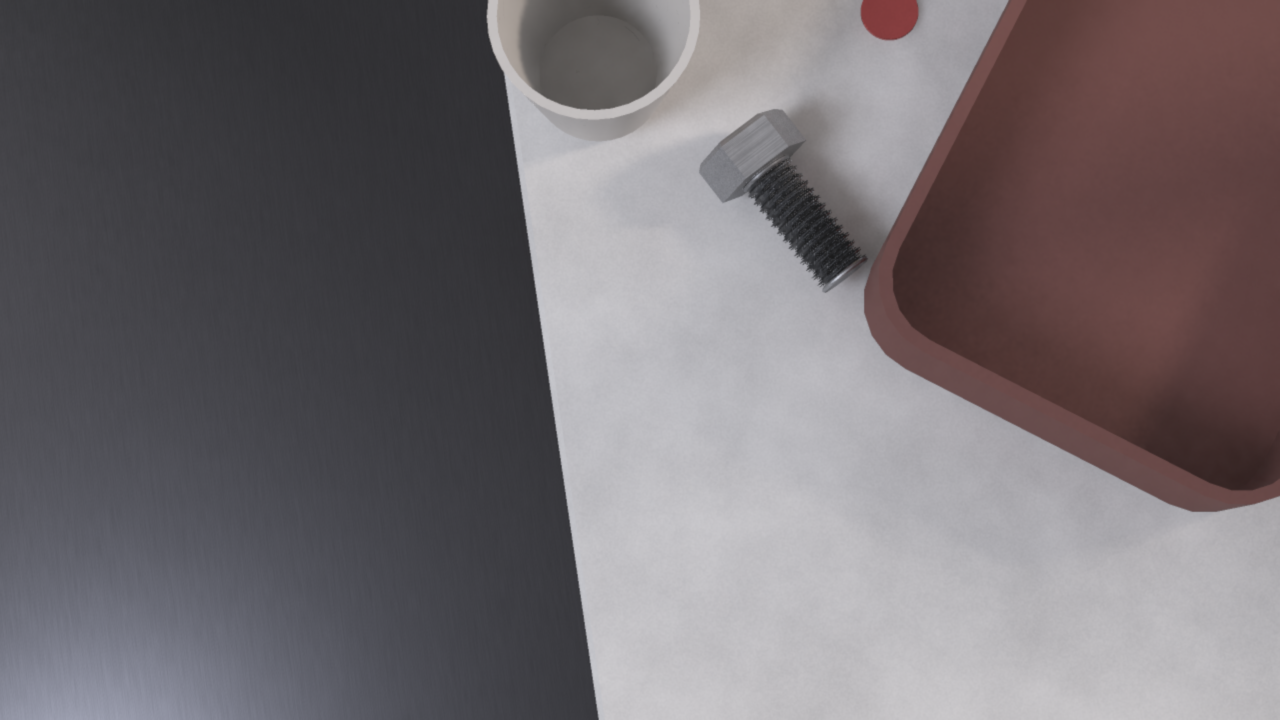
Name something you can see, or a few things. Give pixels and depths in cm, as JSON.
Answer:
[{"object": "bolt", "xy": [781, 193], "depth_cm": 75.8}]

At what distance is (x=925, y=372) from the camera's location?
758 mm

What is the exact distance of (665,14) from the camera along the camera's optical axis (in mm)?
746

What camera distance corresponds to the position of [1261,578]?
76.5 centimetres

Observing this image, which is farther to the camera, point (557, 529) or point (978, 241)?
point (557, 529)

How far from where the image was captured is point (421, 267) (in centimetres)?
161.2

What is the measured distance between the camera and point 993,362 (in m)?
0.769

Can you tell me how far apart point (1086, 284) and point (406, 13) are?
0.947 meters

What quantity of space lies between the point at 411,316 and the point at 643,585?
865 mm

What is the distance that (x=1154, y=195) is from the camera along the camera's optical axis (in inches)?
30.53

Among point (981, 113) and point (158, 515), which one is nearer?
point (981, 113)

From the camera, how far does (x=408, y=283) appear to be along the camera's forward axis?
5.283 feet

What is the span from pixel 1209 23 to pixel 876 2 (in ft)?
0.379

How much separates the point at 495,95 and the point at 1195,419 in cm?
93.3

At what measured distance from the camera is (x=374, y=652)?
1.580m

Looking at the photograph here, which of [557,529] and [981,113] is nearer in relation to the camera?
[981,113]

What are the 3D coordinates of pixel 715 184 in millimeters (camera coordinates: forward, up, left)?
(762, 59, -26)

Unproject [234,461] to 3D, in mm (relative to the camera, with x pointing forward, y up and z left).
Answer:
(1595, -72, 287)
